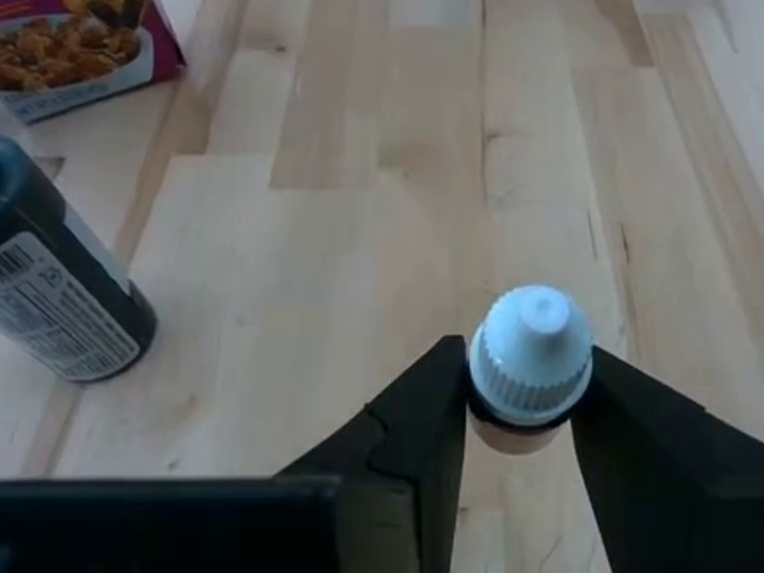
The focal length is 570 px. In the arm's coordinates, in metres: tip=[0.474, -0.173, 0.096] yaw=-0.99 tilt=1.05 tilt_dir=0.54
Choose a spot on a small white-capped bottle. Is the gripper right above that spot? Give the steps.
Small white-capped bottle: pixel (530, 358)
Spot straight below the gripper: (483, 489)
Gap right in the image ≈ -0.003 m
Gap up in the image ≈ -0.015 m (measured parallel to the ground, though from here the point appears above the landing spot)
Image right, in the arm's axes = (cos(yaw), sin(yaw)) = (cos(-0.99), sin(-0.99)) = (0.549, -0.836)
Image up, in the arm's axes = (-sin(yaw), cos(yaw)) = (0.836, 0.549)
Move = gap right × image right + gap up × image up = -0.003 × (0.549, -0.836) + (-0.015) × (0.836, 0.549) = (-0.014, -0.006) m
New position = tip + move = (0.474, -0.173) + (-0.014, -0.006) = (0.460, -0.179) m
Distance to move = √((-0.014)² + (-0.006)²) = 0.015 m
Lined up (within 0.02 m)? 0.015 < 0.02, so yes
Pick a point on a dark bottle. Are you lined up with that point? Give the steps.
Dark bottle: pixel (14, 242)
Spot straight below the gripper: (483, 489)
Gap right in the image ≈ -0.116 m
Gap up in the image ≈ 0.033 m
Image right, in the arm's axes = (cos(yaw), sin(yaw)) = (cos(-0.99), sin(-0.99)) = (0.549, -0.836)
Image up, in the arm's axes = (-sin(yaw), cos(yaw)) = (0.836, 0.549)
Move = gap right × image right + gap up × image up = -0.116 × (0.549, -0.836) + 0.033 × (0.836, 0.549) = (-0.036, 0.115) m
New position = tip + move = (0.474, -0.173) + (-0.036, 0.115) = (0.438, -0.058) m
Distance to move = √((-0.036)² + 0.115²) = 0.121 m
Lined up (within 0.02 m)? 0.121 ≥ 0.02, so no
